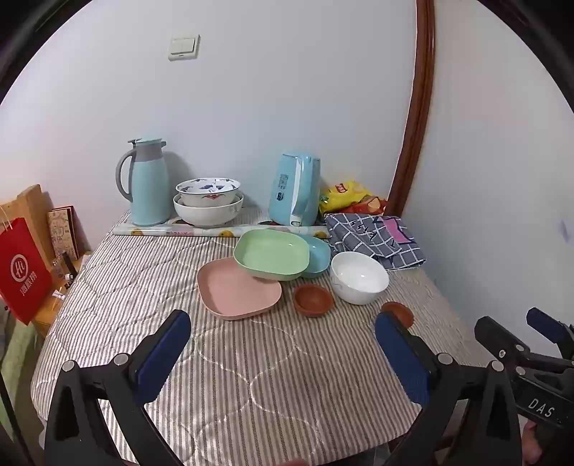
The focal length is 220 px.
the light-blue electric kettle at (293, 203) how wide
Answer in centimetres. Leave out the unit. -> 13.2
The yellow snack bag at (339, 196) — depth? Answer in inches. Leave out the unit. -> 26.0
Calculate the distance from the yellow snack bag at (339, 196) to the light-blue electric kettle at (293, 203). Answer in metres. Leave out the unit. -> 0.180
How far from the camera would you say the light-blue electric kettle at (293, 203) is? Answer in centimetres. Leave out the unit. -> 56.9
